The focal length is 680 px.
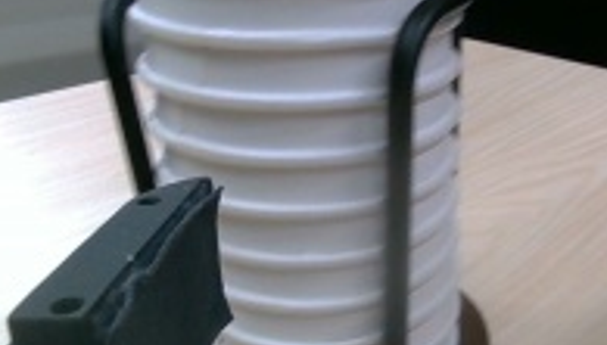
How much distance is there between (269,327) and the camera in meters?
0.182

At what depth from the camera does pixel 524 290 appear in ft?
0.877

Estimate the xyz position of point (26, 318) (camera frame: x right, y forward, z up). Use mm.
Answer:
(-27, 70, -14)

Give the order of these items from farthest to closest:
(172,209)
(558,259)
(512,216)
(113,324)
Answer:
(512,216) > (558,259) > (172,209) > (113,324)

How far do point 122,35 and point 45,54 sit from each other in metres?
1.416

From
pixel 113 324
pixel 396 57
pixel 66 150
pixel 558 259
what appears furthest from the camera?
pixel 66 150

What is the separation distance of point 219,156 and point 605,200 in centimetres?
24.6

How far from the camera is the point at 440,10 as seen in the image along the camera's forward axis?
0.500 feet

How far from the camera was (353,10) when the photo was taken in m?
0.148

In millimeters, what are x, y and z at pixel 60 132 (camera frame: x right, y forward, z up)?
(-155, 463, 26)

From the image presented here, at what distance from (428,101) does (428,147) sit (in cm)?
1.2

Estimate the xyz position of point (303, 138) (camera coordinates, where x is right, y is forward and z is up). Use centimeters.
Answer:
(0.1, 15.8, 0.8)

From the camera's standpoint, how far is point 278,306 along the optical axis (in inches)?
6.95

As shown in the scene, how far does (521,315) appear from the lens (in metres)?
0.252

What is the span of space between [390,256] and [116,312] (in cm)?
10.3

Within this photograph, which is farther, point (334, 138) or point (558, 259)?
point (558, 259)

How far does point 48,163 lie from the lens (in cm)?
41.4

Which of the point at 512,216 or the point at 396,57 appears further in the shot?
the point at 512,216

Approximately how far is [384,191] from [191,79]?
0.053 meters

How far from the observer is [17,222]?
348mm

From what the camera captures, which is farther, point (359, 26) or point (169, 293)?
point (359, 26)

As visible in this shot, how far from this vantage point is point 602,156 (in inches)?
15.14
